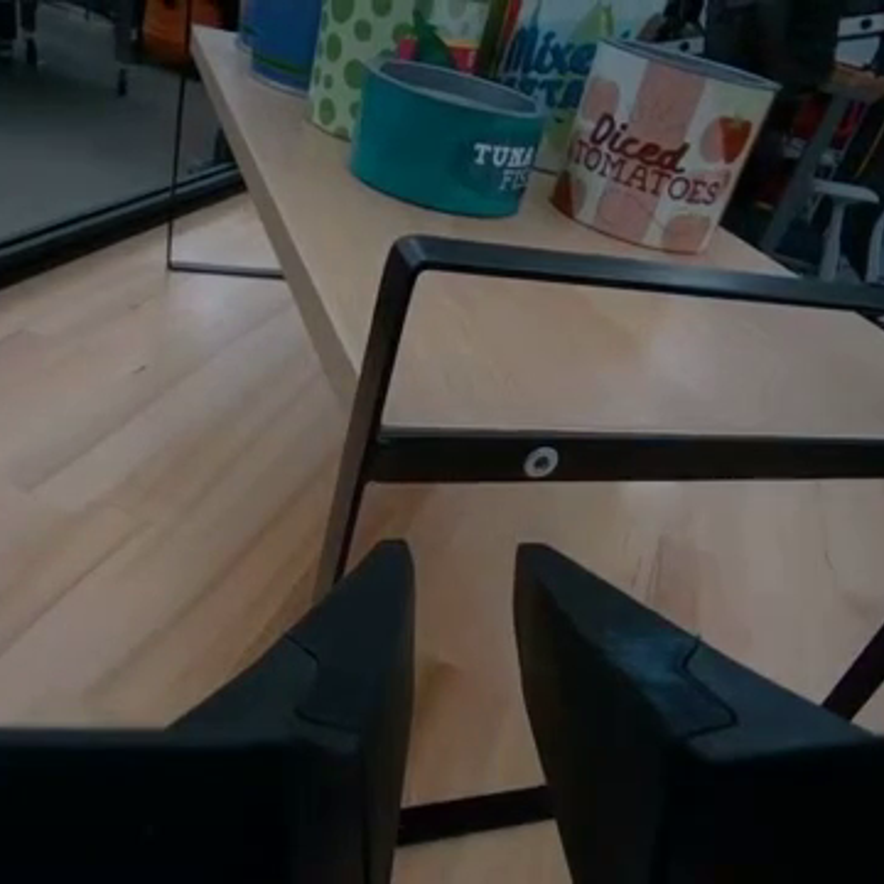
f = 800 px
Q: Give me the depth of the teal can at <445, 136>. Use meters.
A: 0.243
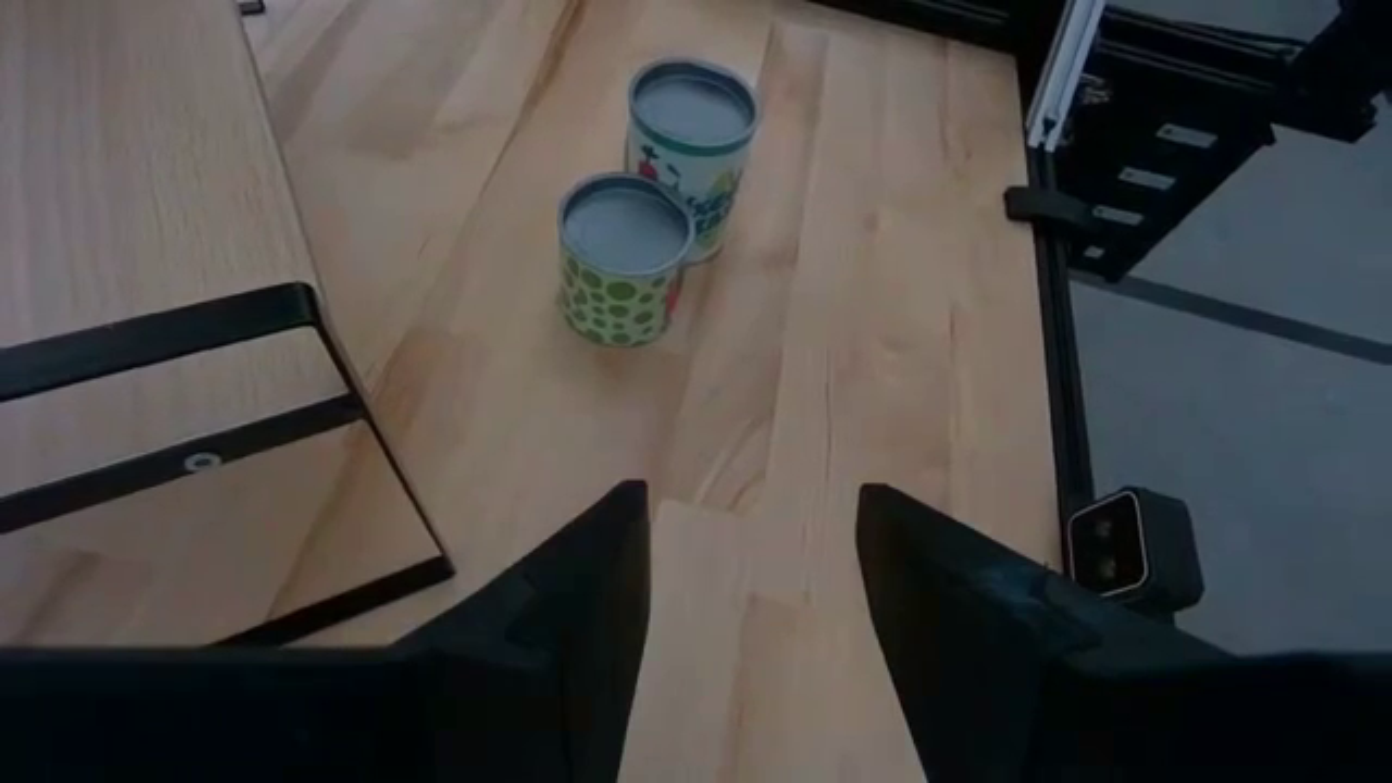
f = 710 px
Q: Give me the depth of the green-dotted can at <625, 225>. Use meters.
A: 0.332
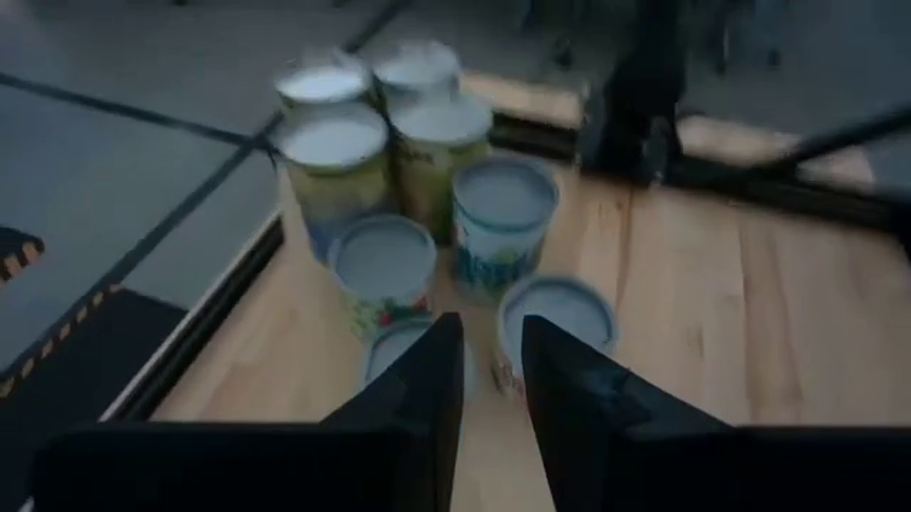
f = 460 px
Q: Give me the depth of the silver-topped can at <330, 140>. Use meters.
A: 0.280
